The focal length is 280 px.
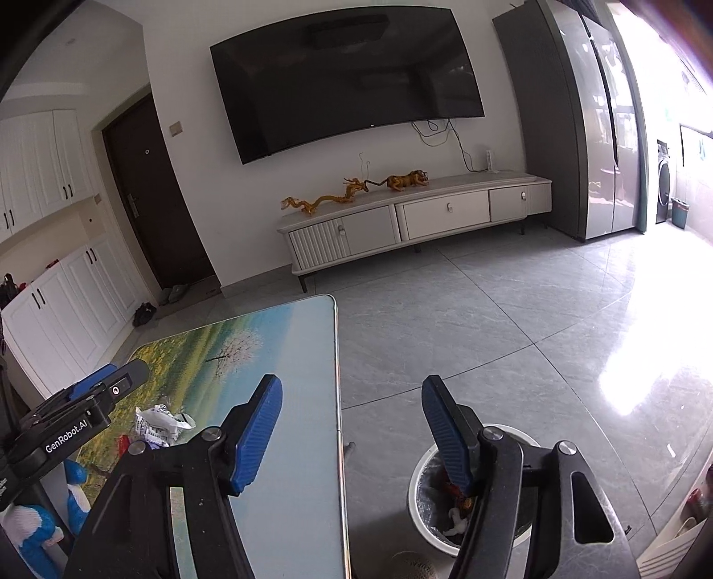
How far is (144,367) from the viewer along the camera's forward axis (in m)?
0.163

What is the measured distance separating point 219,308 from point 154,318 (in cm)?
89.5

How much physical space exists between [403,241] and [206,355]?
128.0cm

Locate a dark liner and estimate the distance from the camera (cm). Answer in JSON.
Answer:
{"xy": [429, 499], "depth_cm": 39.6}

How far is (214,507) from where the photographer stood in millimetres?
47

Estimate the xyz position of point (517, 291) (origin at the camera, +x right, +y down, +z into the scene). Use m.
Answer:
(0.779, -0.092, 1.127)

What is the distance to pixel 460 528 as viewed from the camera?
39.9 centimetres

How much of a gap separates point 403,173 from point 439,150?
0.312 m

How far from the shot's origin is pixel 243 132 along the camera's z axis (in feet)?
4.050

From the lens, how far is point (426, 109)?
51.23 inches

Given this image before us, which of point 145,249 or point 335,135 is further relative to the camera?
point 145,249

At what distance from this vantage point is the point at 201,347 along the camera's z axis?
1.639ft

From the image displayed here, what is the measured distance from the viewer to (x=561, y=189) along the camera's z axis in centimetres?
132.5

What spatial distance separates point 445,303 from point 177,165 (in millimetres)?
1802

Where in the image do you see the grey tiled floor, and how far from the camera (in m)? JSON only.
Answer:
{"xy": [513, 334], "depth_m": 0.923}

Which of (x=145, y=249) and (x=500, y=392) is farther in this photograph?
(x=145, y=249)

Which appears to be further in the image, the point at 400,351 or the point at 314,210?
the point at 314,210

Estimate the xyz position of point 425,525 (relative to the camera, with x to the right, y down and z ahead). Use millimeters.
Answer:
(111, 325, 310)

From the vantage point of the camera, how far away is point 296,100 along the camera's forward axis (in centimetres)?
118.8

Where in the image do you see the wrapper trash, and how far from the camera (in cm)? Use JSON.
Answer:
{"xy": [163, 423], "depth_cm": 29.7}
